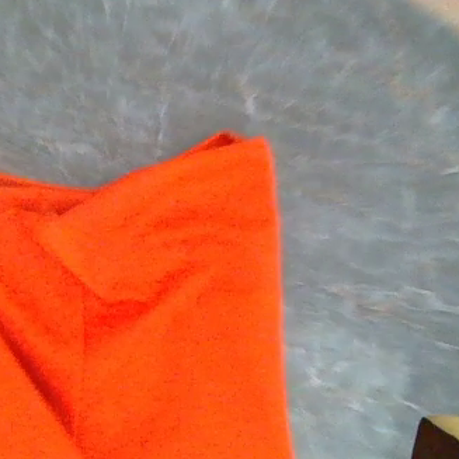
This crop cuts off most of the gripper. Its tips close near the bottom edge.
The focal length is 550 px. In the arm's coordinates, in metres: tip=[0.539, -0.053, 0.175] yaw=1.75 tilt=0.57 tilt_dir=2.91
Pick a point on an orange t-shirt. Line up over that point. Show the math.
Orange t-shirt: pixel (90, 368)
Spot straight below the gripper: (91, 344)
Error right in the picture: about -0.001 m
Error up in the picture: about -0.011 m
Picture right, in the arm's axes = (cos(yaw), sin(yaw)) = (cos(1.75), sin(1.75)) = (-0.178, 0.984)
Picture up, in the arm's axes = (-sin(yaw), cos(yaw)) = (-0.984, -0.178)
Move = error right * picture right + error up * picture up = -0.001 * (-0.178, 0.984) + (-0.011) * (-0.984, -0.178) = (0.011, 0.001) m
New position = tip + move = (0.539, -0.053) + (0.011, 0.001) = (0.550, -0.052) m
Length of the move = sqrt(0.011^2 + 0.001^2) = 0.011 m
Lined up already (within 0.02 m)? 0.011 < 0.02, so yes
